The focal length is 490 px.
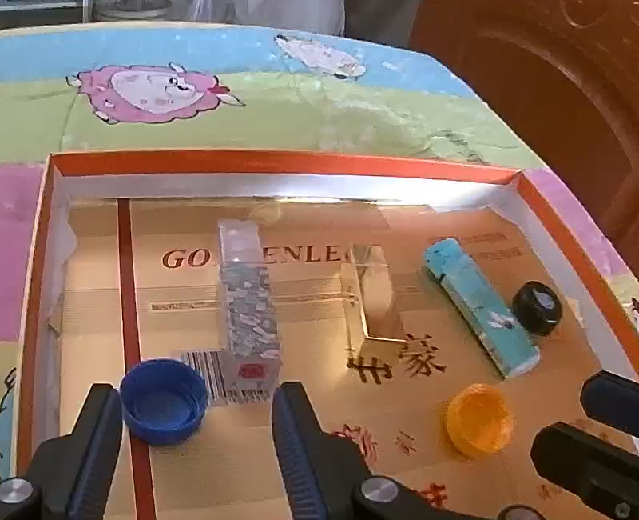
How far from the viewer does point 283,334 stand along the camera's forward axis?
207mm

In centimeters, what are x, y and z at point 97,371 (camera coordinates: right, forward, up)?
(-8.3, 16.9, -4.3)

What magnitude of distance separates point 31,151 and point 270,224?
0.156 meters

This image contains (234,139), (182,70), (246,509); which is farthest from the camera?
(182,70)

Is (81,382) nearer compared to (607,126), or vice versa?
(81,382)

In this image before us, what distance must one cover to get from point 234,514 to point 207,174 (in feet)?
0.545

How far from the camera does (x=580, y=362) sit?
24.9 cm

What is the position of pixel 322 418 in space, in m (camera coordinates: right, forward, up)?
(0.003, 0.182, -0.060)

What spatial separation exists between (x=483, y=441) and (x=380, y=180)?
16.0cm

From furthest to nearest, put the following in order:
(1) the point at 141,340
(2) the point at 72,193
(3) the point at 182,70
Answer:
(3) the point at 182,70
(2) the point at 72,193
(1) the point at 141,340

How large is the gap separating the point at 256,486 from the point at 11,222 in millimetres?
176

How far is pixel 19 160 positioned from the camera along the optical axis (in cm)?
24.8

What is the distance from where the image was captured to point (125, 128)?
29.9cm

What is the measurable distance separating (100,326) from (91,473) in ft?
0.389

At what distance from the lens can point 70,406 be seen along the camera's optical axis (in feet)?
0.510

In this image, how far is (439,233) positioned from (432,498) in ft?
0.536

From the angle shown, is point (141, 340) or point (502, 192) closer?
point (141, 340)

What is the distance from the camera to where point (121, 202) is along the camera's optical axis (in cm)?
23.9

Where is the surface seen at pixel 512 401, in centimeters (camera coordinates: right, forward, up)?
(9.5, 21.6, -6.5)

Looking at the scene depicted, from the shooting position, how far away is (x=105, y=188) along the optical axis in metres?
0.230

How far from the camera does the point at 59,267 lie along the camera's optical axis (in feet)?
0.654

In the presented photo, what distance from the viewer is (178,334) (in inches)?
7.59
